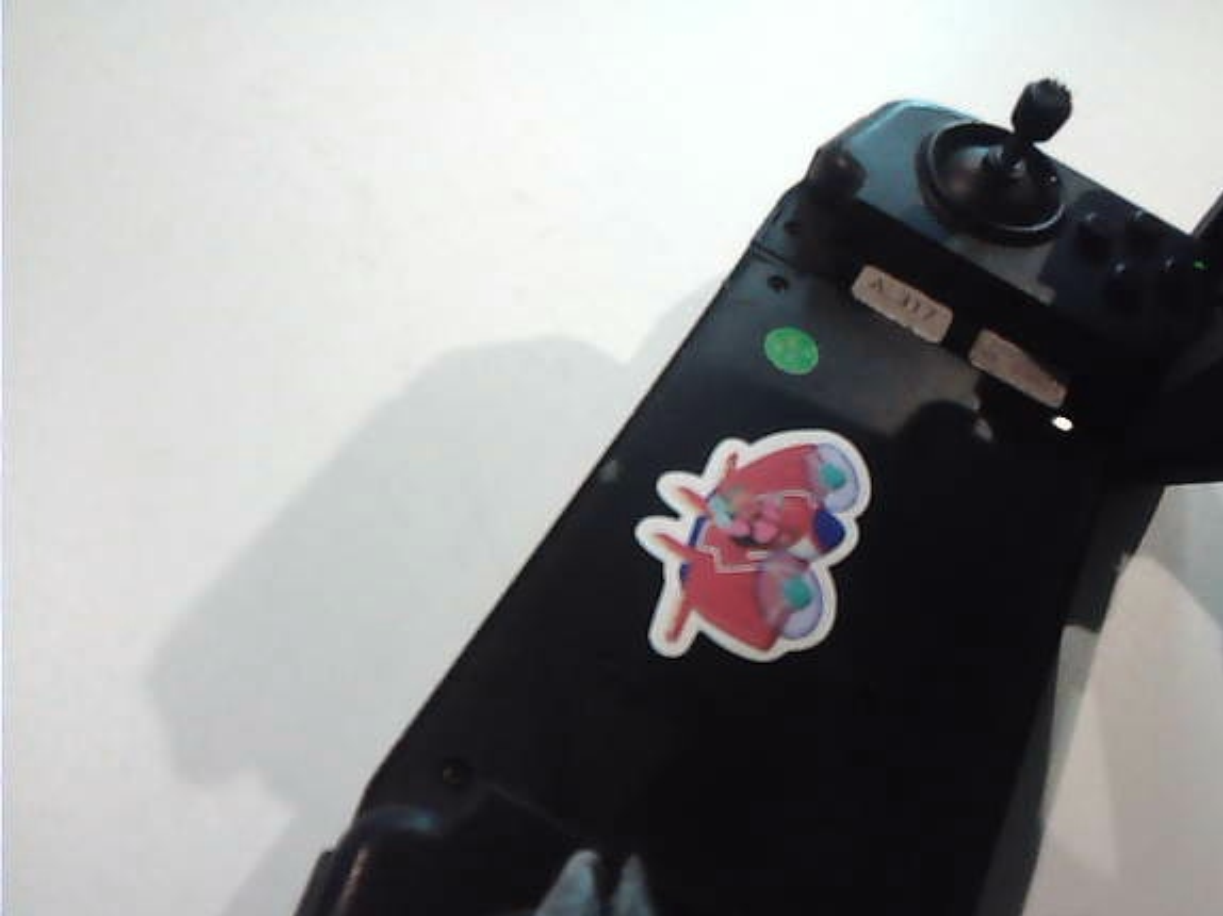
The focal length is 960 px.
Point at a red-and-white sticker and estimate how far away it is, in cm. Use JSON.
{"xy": [755, 537], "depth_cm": 15.2}
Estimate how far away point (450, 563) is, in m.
0.165
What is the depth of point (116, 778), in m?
0.136
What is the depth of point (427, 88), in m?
0.212
